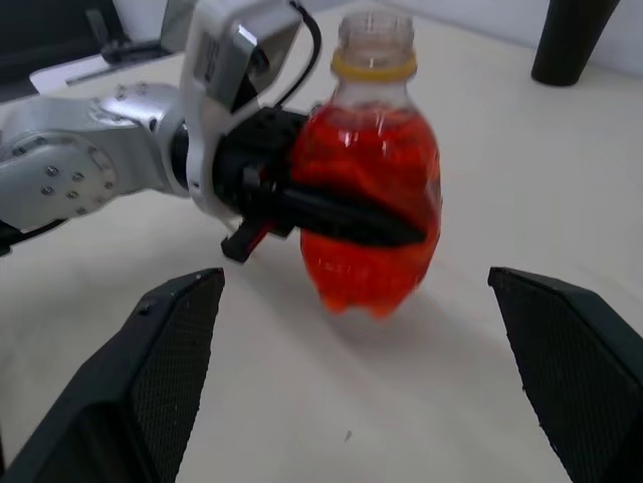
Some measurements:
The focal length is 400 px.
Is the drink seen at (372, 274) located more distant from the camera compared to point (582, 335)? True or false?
True.
